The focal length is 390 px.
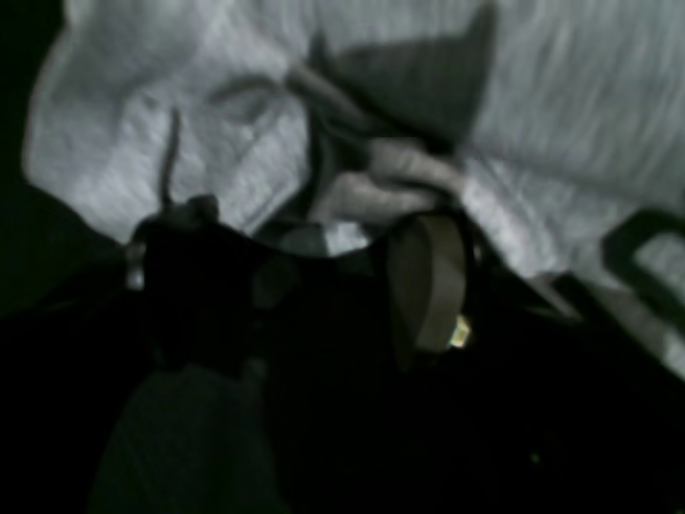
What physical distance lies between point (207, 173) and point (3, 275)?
0.132 metres

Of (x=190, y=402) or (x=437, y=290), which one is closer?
(x=437, y=290)

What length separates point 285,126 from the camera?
114 mm

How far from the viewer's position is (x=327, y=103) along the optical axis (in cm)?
11.0

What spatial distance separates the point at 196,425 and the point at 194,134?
0.109 meters

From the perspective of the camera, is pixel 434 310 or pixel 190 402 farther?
pixel 190 402

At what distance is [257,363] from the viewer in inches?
5.17

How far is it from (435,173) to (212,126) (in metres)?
0.071

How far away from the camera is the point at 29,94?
5.84 inches

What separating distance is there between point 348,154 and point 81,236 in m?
0.119

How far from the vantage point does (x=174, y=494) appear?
0.155 meters

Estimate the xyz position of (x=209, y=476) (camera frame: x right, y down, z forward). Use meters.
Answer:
(-0.053, 0.087, 0.147)

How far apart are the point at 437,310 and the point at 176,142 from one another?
0.327ft

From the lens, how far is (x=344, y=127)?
0.361 feet

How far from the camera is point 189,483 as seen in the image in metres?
0.151

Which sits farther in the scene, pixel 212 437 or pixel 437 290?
pixel 212 437

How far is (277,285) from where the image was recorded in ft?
0.405

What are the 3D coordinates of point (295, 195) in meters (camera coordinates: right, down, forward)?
(-0.014, -0.018, 0.113)

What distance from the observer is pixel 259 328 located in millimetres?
127

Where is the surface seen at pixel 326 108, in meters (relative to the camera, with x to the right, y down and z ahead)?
(-0.005, -0.042, 0.110)

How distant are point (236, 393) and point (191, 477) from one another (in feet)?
0.156
